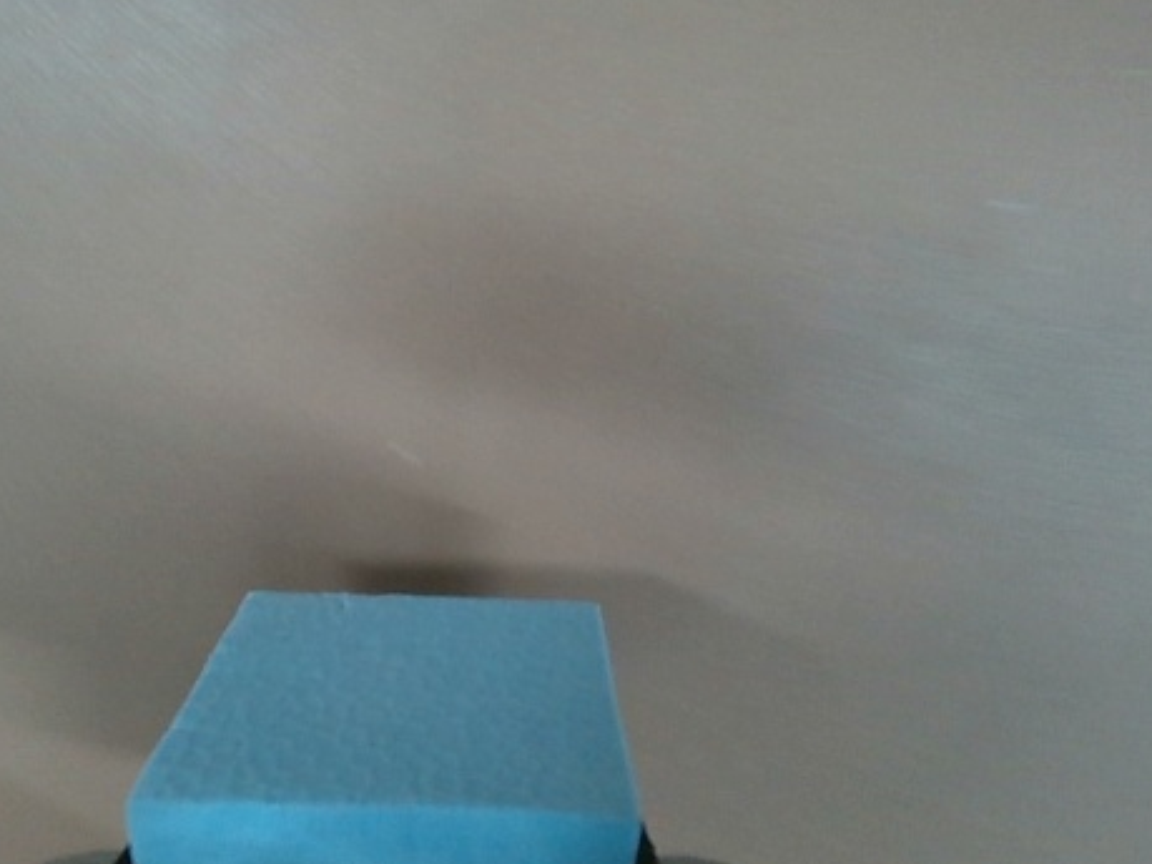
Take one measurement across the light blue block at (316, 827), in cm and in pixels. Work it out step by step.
True span ≈ 5.9 cm
Edge pixels: (129, 827), (638, 827)
Apparent span = 638 - 129 = 509 px
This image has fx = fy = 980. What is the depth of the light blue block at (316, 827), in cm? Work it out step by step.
Depth = focal length × true span / apparent span = 980 × 5.9 / 509 = 11.4 cm
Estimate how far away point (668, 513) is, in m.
0.19
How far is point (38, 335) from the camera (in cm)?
18.2
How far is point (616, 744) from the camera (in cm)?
12.5
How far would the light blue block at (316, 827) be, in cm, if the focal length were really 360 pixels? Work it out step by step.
Depth = focal length × true span / apparent span = 360 × 5.9 / 509 = 4.2 cm
